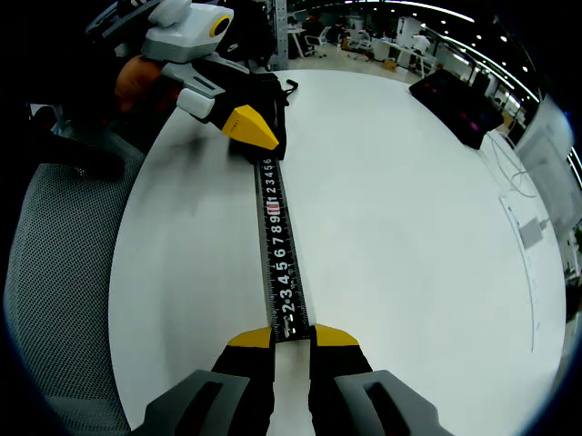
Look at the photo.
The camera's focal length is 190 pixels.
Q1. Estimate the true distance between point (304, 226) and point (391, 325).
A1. 10.6 cm

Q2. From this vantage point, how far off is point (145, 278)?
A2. 14.0 cm

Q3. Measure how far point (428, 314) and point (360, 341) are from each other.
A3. 6.5 cm

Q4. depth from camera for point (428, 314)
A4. 12.1 cm

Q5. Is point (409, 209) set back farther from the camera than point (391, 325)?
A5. Yes

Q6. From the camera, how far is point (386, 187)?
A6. 17.4 cm

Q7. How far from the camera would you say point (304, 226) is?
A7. 15.6 cm

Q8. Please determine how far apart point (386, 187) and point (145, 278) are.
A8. 25.2 cm

